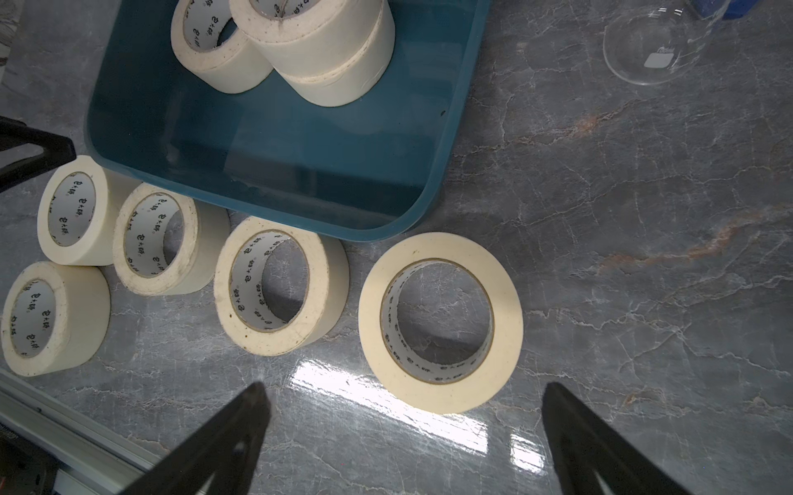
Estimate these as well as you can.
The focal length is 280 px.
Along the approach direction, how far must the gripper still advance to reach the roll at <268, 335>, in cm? Roughly 10.8 cm ahead of the tips.
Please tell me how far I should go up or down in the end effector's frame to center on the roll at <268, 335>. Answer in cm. The gripper should go 7.9 cm down.
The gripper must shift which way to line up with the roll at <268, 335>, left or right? Confirmed: left.
